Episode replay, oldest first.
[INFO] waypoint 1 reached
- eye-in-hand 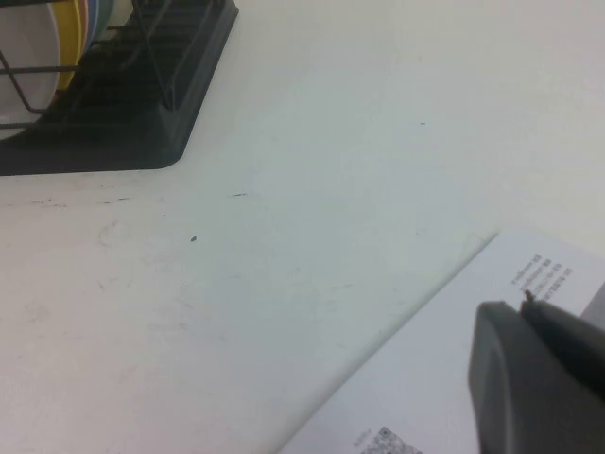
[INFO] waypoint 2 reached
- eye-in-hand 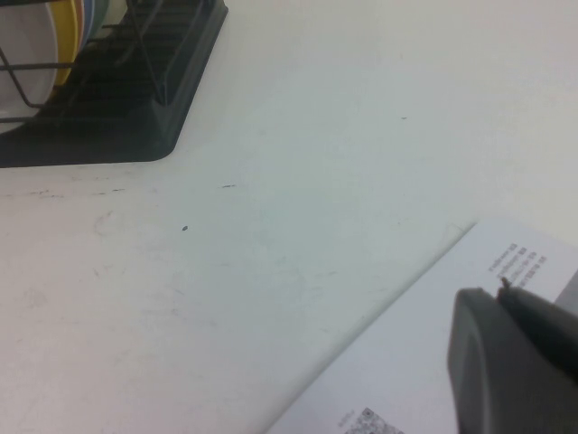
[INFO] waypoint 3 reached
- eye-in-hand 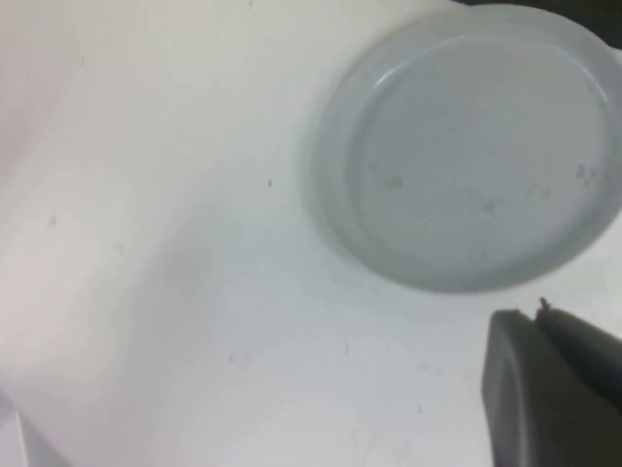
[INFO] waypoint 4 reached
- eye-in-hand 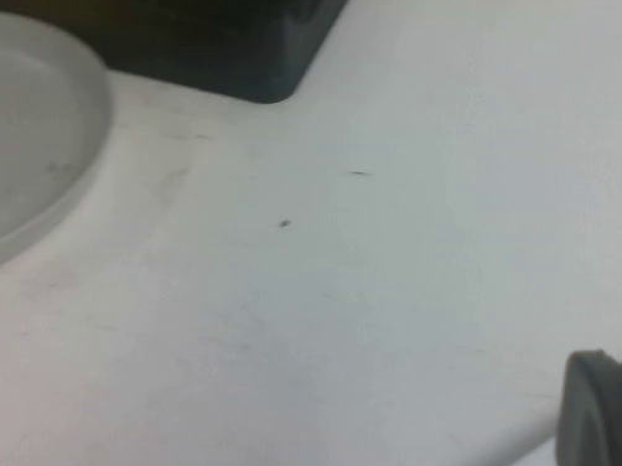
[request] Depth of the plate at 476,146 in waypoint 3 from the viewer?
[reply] The plate at 476,146 in waypoint 3 sits about 34.9 centimetres away.
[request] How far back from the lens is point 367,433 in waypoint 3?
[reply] Its depth is about 33.1 centimetres.
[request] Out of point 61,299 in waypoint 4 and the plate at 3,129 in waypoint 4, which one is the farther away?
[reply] The plate at 3,129 in waypoint 4 is further away.
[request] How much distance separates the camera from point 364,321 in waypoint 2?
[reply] It's roughly 26.2 centimetres from the lens.
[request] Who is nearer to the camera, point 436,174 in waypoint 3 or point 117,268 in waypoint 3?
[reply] I'd say point 436,174 in waypoint 3.
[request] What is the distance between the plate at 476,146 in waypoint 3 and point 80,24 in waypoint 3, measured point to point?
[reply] Best guess: 38.9 centimetres.
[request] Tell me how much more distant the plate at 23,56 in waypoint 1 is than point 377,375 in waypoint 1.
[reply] The plate at 23,56 in waypoint 1 sits 14.9 centimetres further back.
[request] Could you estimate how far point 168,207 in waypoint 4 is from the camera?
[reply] 31.6 centimetres from the camera.
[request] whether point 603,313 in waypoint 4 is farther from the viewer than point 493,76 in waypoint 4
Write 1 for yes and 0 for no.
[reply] 0
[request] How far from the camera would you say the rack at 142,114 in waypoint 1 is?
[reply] It's roughly 37.2 centimetres from the lens.
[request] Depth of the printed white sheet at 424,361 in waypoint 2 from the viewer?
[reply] 23.7 centimetres, roughly.
